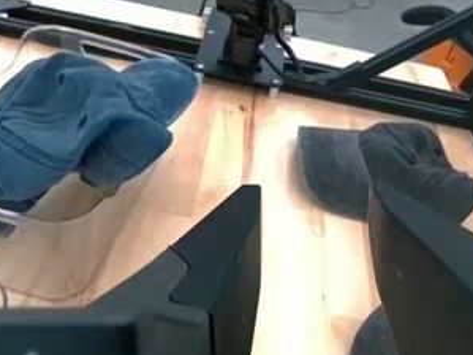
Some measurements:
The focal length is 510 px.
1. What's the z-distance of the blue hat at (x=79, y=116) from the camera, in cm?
Its depth is about 39.5 cm.
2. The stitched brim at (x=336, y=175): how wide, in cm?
7.3 cm
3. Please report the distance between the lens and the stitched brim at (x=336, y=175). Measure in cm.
The depth is 57.0 cm.
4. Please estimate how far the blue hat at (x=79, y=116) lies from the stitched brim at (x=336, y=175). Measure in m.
My estimate is 0.287 m.
